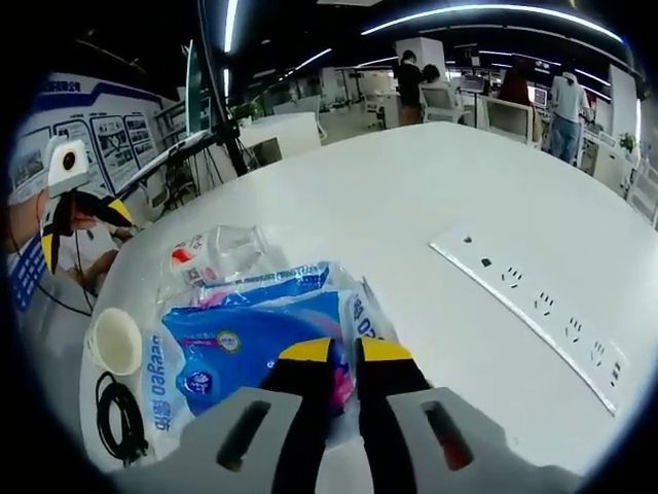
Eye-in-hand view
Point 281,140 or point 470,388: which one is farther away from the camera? point 281,140
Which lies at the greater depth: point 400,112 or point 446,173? point 400,112
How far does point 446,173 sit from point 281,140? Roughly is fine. around 6 ft
